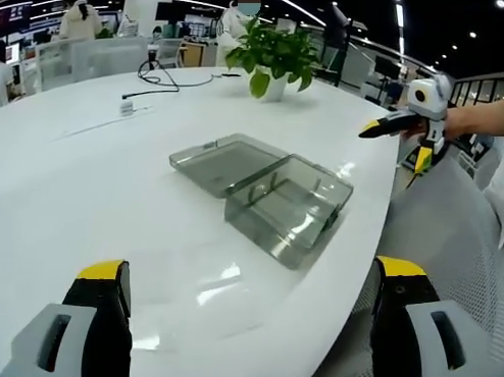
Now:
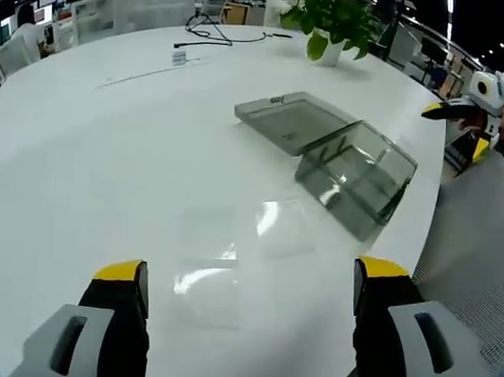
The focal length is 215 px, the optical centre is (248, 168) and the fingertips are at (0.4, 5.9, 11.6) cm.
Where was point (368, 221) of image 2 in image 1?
[302, 250]
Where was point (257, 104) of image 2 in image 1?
[190, 152]
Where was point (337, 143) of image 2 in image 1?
[268, 179]
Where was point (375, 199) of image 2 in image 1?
[308, 228]
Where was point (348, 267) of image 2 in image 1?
[280, 296]
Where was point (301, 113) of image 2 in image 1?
[236, 154]
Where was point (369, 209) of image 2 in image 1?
[302, 238]
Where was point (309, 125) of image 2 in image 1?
[239, 166]
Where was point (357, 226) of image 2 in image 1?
[290, 256]
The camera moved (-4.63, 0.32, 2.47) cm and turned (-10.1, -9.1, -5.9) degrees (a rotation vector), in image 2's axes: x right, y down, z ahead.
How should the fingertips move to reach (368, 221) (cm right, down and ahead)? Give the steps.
Same point in image 1: (302, 250)
Lens distortion: too large to triangulate
Estimated depth ≈ 18.1 cm
Right of the camera ≈ 11.6 cm
Down from the camera ≈ 5.2 cm
From the fingertips = (right, down, depth) − fingertips = (11.6, 5.2, 18.1) − (0.4, 5.9, 11.6) = (11.2, -0.7, 6.5) cm
If I closed now, would that point be between the fingertips? no
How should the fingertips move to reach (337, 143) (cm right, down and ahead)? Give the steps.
Same point in image 1: (268, 179)
Lens distortion: too large to triangulate
Estimated depth ≈ 28.4 cm
Right of the camera ≈ 12.5 cm
Down from the camera ≈ -3.6 cm
From the fingertips = (right, down, depth) − fingertips = (12.5, -3.6, 28.4) − (0.4, 5.9, 11.6) = (12.1, -9.5, 16.8) cm
If I closed now, would that point be between the fingertips? no
